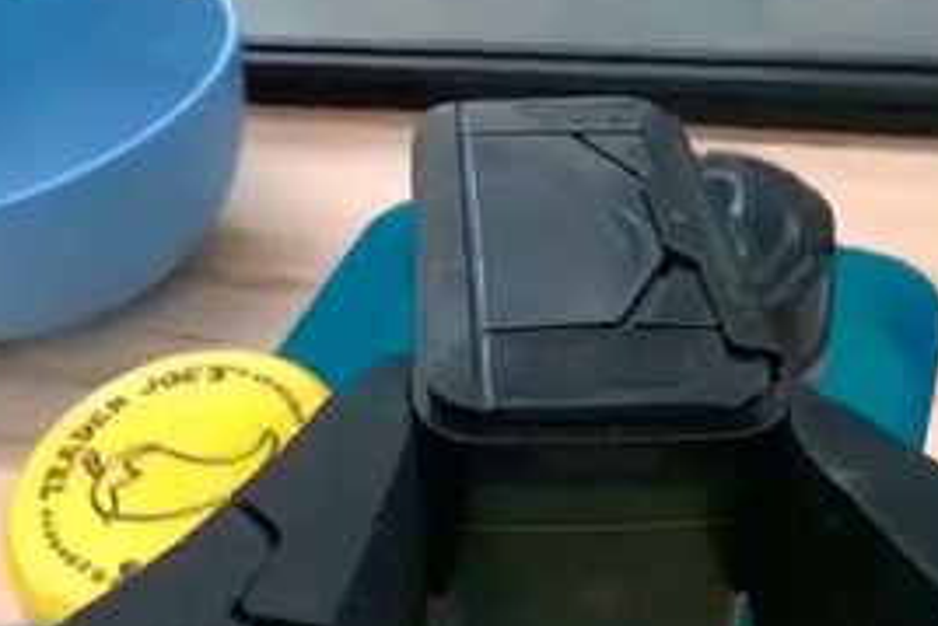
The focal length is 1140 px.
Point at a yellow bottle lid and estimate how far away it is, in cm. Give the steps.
Position in the image: (152, 452)
Edge pixels: (11, 570), (266, 358)
Apparent size = sqrt((266 - 11)**2 + (570 - 358)**2) = 332 px
Real size ~ 4.4 cm
Distance from the camera = focal length * real size / apparent size = 1140 * 4.4 / 332 = 15.1 cm
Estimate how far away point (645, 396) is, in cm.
9.1
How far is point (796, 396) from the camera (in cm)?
9.3
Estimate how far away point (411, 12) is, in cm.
242.2
